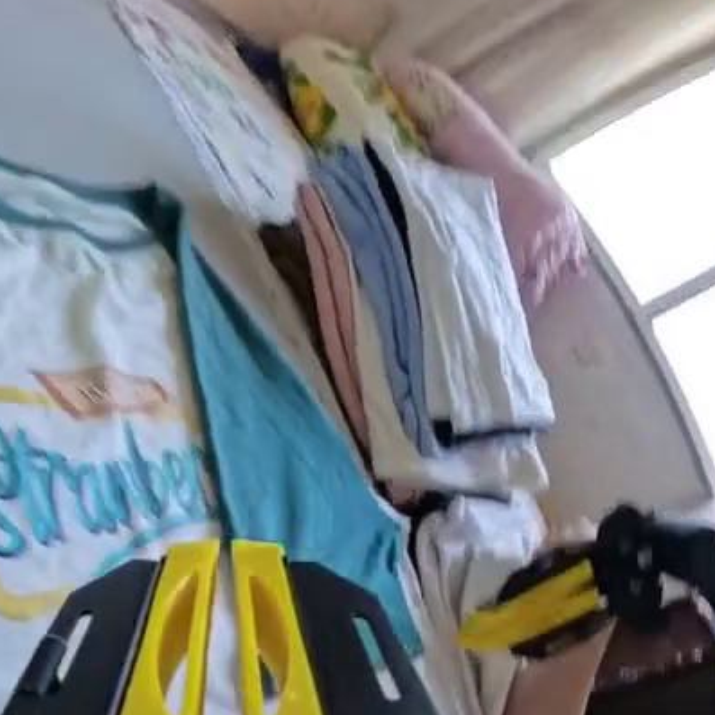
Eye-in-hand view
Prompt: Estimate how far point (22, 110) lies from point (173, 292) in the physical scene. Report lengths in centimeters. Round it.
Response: 21 cm

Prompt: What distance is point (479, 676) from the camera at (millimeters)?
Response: 401 mm

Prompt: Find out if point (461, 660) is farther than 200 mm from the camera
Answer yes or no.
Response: yes

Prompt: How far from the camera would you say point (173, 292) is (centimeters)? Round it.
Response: 34 cm

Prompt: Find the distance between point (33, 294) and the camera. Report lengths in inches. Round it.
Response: 9 in

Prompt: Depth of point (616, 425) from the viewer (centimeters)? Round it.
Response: 151 cm

